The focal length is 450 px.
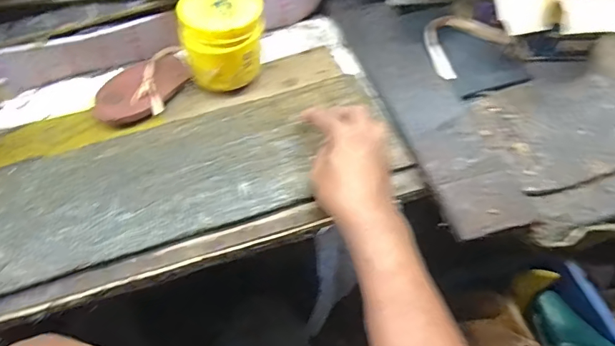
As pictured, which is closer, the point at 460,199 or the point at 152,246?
the point at 152,246

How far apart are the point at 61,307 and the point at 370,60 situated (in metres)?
0.47

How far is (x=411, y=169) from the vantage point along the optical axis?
1.703ft

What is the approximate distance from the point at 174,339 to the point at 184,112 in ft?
1.64

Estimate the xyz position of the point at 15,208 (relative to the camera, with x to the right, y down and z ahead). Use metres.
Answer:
(-0.316, 0.038, 0.447)

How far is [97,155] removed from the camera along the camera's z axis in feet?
1.59

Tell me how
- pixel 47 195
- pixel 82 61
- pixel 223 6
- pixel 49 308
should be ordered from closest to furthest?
pixel 49 308
pixel 47 195
pixel 223 6
pixel 82 61

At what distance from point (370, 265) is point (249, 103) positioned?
0.877 feet

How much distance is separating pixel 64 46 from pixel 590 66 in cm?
66.1

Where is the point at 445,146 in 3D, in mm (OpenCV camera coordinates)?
(150, -29, 519)

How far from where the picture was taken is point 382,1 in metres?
0.66

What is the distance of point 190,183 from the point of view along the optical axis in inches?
18.84

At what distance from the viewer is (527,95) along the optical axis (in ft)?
1.96

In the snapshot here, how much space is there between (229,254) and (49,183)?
8.64 inches

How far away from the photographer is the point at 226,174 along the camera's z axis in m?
0.49

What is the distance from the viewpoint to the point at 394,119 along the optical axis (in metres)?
0.55

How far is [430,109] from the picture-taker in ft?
1.80

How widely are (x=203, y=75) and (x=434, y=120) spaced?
0.28 meters

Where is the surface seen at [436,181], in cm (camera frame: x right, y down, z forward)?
(13.4, 1.0, 49.5)

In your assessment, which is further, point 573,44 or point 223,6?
point 573,44

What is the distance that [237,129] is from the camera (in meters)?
0.52

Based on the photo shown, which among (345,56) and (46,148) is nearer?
(46,148)

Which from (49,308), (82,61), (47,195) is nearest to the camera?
(49,308)
